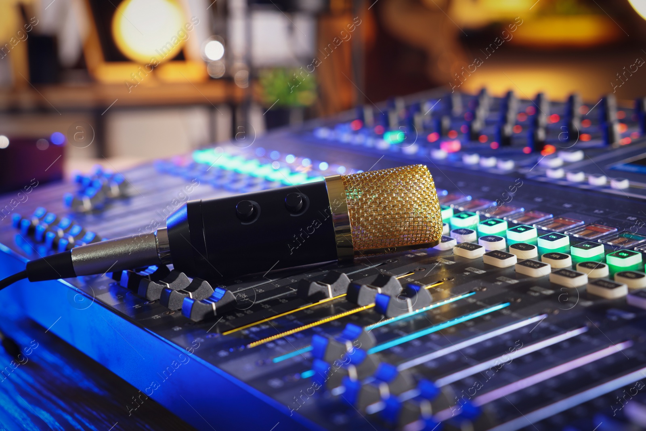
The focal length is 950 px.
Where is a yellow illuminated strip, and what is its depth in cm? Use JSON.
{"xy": [326, 320], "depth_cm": 49.1}
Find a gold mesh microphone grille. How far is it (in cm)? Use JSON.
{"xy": [385, 210], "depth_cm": 54.3}
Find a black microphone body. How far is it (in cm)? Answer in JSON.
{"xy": [252, 232], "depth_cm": 54.0}
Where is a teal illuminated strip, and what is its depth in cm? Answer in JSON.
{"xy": [436, 328], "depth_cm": 47.4}
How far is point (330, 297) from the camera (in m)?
0.508
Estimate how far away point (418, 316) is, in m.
0.486
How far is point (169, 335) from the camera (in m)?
0.490
